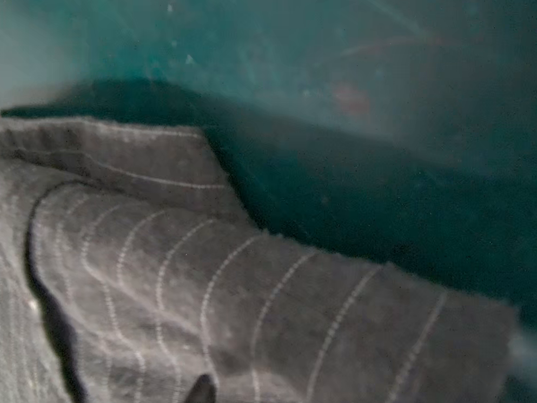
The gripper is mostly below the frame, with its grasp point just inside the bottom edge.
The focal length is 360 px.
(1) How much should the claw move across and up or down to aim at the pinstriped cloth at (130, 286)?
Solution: 1.3 in to the left and 1.0 in up
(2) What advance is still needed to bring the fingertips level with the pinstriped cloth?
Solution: 0.5 in
